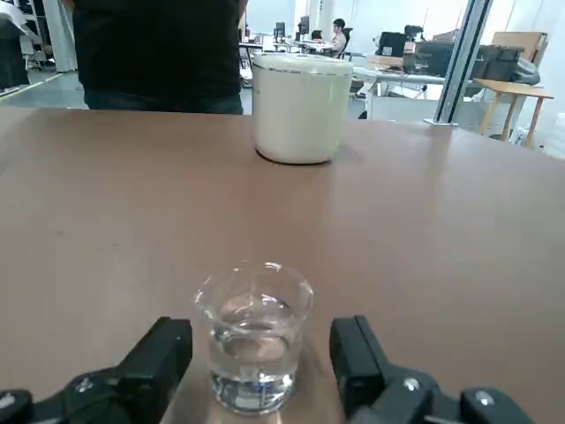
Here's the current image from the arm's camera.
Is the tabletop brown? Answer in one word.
Yes
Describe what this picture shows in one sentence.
A clear glass with some clear liquid stands on a brown table between two black gripper fingers, with a white round container behind it and people and desks in an office in the background.
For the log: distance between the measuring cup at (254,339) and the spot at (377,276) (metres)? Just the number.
0.151
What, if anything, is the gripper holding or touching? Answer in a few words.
Nothing that can be seen
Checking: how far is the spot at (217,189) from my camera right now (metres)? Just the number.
0.389
